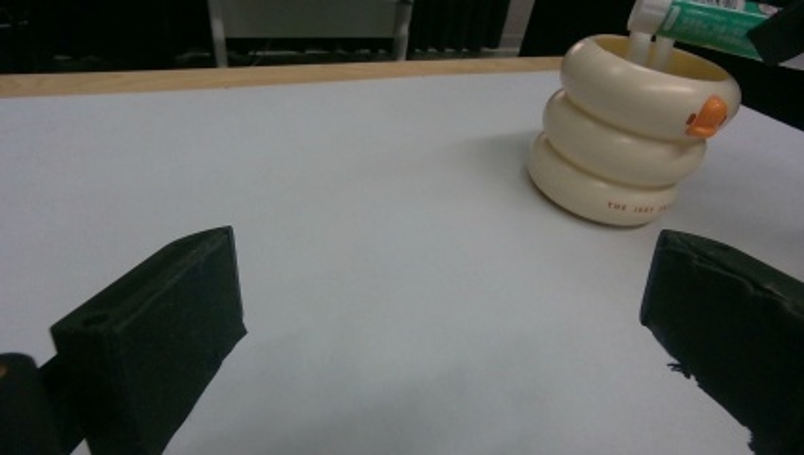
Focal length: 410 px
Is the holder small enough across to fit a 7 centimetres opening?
No
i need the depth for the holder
About 23.6 centimetres
